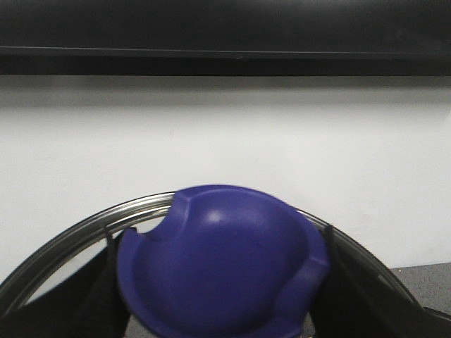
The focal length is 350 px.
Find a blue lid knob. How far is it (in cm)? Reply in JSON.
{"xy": [232, 265], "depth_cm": 10.8}
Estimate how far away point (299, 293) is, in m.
0.096
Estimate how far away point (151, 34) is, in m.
0.292
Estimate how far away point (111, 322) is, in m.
0.086
